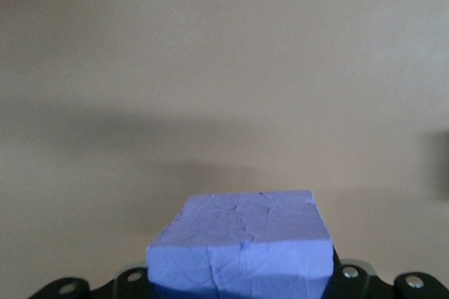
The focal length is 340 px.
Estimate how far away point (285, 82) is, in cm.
28.9
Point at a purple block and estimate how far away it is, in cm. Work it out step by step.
Location: (240, 257)
Opposite edges: (147, 258), (332, 256)
Size in pixels = sqrt((332 - 147)^2 + (258 - 256)^2) = 185 px
Actual size ≈ 6.2 cm
Depth = focal length * actual size / size in pixels = 340 * 6.2 / 185 = 11.4 cm
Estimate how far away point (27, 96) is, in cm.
30.9
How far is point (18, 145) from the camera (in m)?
0.314
